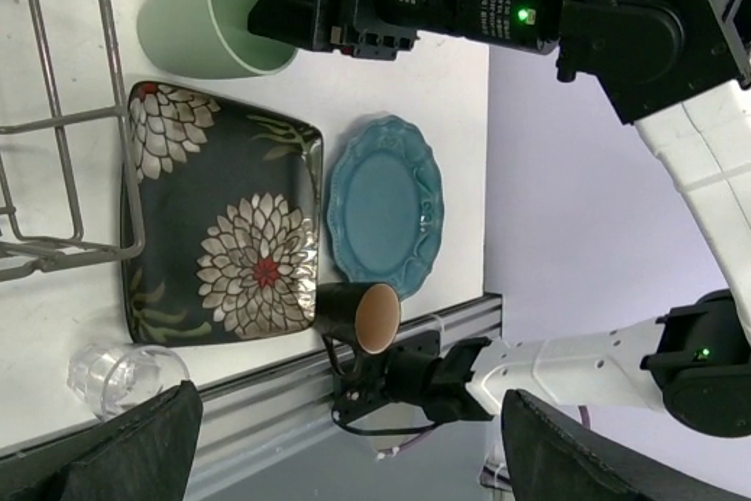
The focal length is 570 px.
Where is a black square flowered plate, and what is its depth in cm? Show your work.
Location: (230, 170)
Endpoints: (218, 342), (227, 101)
Span in the image = √((227 - 218)² + (342 - 101)²) = 241 px
Physical span ≈ 19.3 cm
Distance = focal length × physical span / span in the image = 570 × 19.3 / 241 = 45.6 cm
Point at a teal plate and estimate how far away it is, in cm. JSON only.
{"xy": [384, 194], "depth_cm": 63.3}
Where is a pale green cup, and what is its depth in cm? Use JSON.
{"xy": [194, 35], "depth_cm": 35.6}
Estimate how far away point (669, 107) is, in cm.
27.7
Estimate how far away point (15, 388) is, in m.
0.376
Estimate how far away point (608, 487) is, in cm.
8.2
